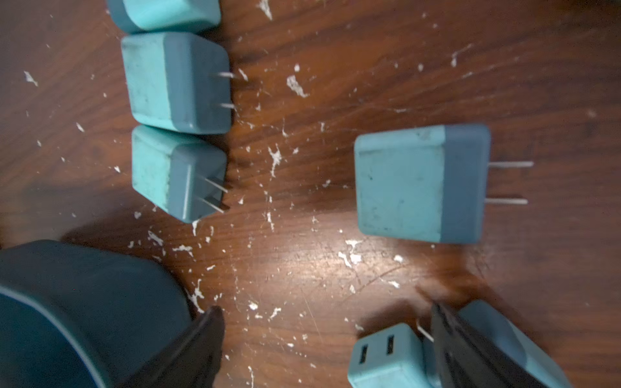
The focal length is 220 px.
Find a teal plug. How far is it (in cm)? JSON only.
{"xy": [178, 165], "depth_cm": 11.7}
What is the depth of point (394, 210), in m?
0.088
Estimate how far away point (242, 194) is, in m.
0.143
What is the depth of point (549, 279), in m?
0.100
